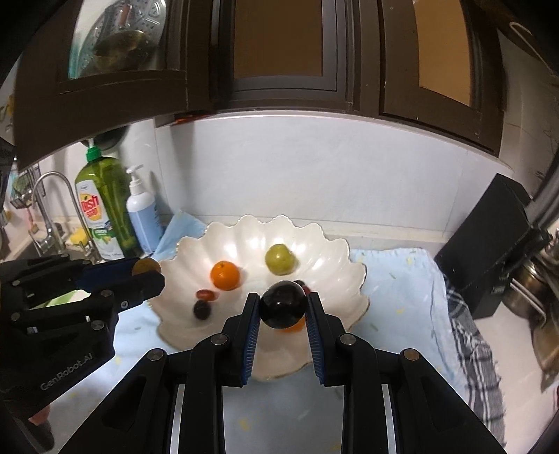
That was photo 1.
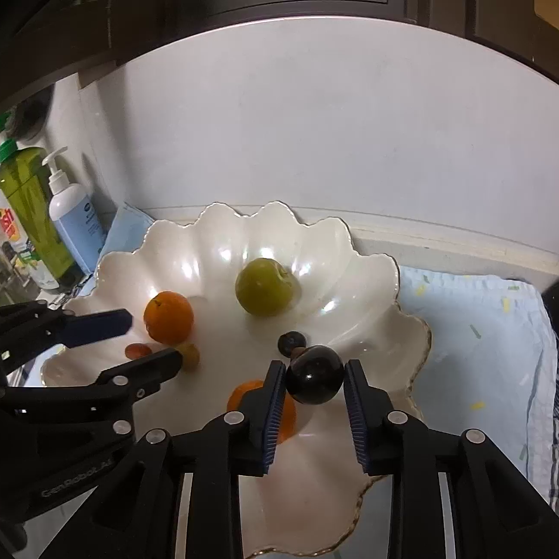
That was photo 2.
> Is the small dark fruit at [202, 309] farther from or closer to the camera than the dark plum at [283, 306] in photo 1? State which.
farther
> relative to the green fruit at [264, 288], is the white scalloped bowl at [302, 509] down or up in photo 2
down
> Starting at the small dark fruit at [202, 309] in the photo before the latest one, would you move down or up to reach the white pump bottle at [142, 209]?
up
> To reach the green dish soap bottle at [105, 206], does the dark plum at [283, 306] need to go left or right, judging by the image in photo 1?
left
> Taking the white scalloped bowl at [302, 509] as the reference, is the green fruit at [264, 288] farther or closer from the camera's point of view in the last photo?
farther
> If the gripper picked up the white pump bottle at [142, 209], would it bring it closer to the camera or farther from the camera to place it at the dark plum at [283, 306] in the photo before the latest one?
closer
